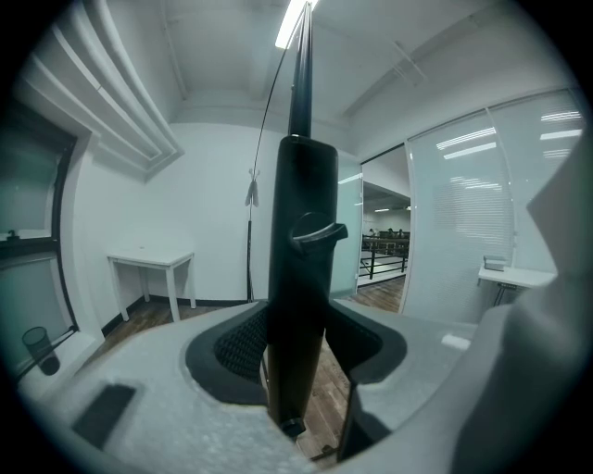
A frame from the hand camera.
Give the depth of the spot at (372, 123) relative to the camera. Give it in cm. Write numbers in words.
one hundred eighty-eight centimetres

What's the depth of the spot at (346, 263) in this frame? Give it in cm. Write numbers in words.
two hundred eighteen centimetres

what is distance of the spot at (168, 241) to the camera
Give it in cm. Write numbers in words.
one hundred forty-two centimetres

How far from the camera would you say the spot at (229, 244) is? Give it in cm. Write numbers in words.
one hundred sixty-eight centimetres

From the camera, how far is the spot at (215, 240)? Give it in cm. Write numbers in words.
one hundred sixty-two centimetres

Estimate how far from the lens the spot at (229, 266) is. Give it in cm. Write numbers in words.
one hundred sixty-eight centimetres

What is the depth value of the spot at (391, 151)? Give it in cm. Write numbers in words.
one hundred seventy-one centimetres

Let me check the distance from the spot at (391, 151) to the spot at (168, 241). Give it in cm. Write numbers in words.
three hundred thirty-nine centimetres

